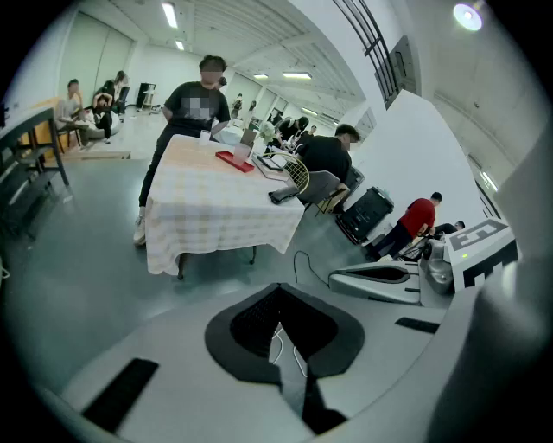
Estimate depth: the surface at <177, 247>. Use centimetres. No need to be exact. The camera is 42 cm from the surface at <177, 247>.
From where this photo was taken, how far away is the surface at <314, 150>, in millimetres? 1080 mm or so.
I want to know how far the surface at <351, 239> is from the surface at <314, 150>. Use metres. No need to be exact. Roughly 1.85 m.
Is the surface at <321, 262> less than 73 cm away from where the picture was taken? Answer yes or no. no
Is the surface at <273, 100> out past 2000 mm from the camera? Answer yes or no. yes
